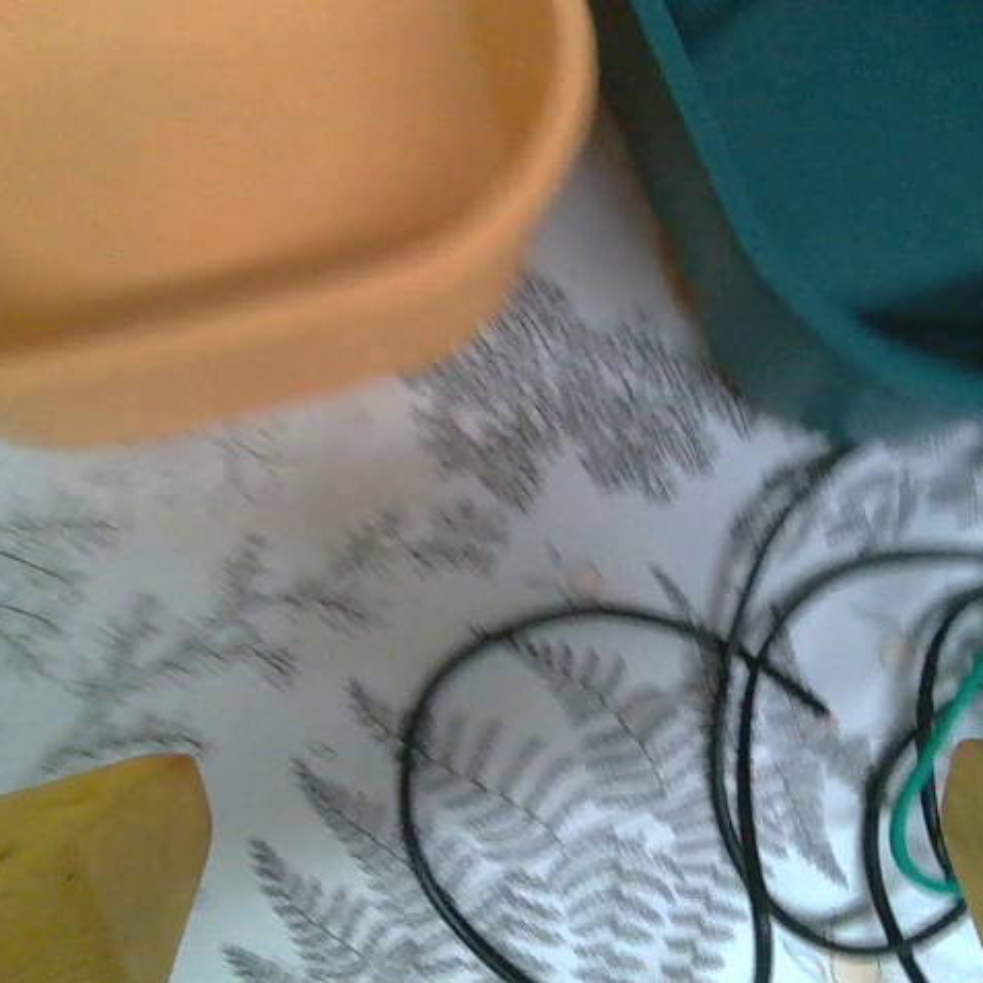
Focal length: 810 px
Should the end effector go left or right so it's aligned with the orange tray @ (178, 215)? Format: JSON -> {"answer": "left"}
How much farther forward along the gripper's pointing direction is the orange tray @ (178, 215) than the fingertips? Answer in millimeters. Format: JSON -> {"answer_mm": 133}
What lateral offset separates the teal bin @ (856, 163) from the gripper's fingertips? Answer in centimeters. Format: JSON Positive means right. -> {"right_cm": 7.4}
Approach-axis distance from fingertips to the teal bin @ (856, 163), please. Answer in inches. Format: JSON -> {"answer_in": 6.0}
